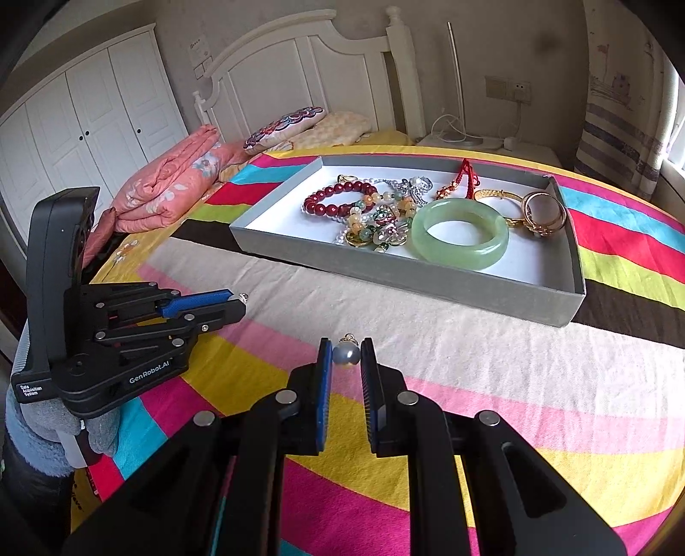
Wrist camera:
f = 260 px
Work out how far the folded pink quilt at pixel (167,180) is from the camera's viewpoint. 84.4 cm
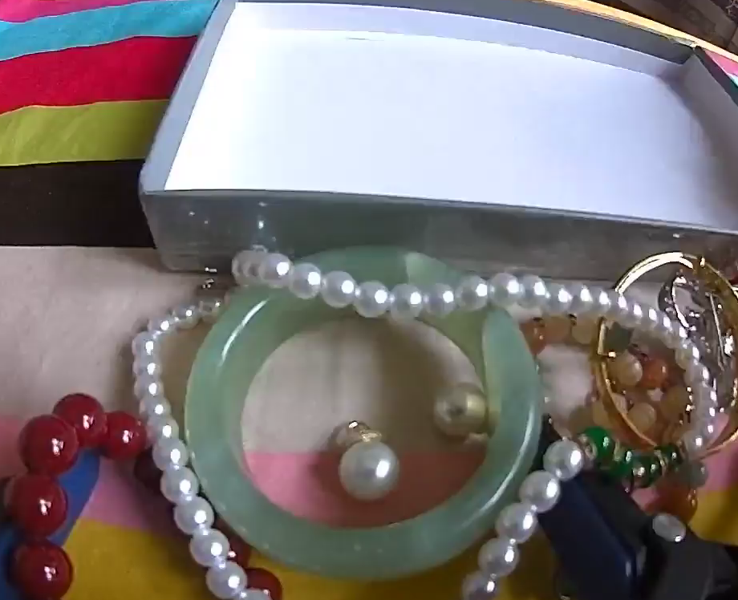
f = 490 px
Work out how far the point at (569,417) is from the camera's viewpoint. 12.6 cm
